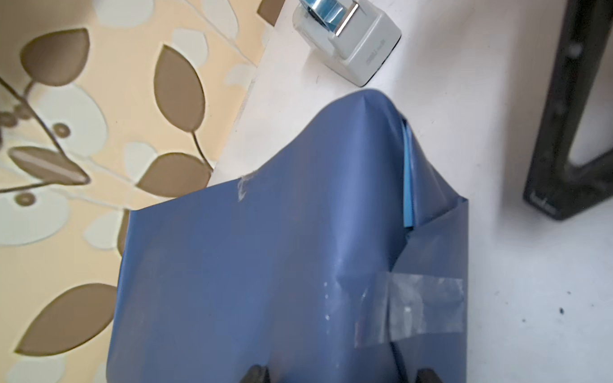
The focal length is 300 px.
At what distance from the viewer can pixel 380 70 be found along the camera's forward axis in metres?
0.253

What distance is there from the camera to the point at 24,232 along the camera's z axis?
1.363 ft

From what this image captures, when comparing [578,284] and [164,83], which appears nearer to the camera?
[578,284]

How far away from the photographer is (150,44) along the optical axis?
48.9 centimetres

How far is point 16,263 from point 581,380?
0.552 meters

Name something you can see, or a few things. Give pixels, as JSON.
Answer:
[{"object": "tape strip", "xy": [419, 309]}]

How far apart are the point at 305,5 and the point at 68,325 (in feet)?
1.576

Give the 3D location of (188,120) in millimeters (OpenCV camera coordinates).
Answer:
(-183, -103, 517)

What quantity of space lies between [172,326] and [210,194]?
0.071 m

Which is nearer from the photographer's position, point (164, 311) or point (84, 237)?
point (164, 311)

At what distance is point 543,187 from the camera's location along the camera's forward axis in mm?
96

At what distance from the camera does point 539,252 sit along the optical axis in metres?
0.111

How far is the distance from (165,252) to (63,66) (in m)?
0.368

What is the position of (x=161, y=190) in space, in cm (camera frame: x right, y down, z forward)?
(-21.8, 0.1, 49.6)

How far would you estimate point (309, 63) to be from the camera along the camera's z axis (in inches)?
14.64

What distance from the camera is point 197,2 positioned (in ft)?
1.715

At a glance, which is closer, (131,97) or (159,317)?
(159,317)

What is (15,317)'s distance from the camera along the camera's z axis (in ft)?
1.345
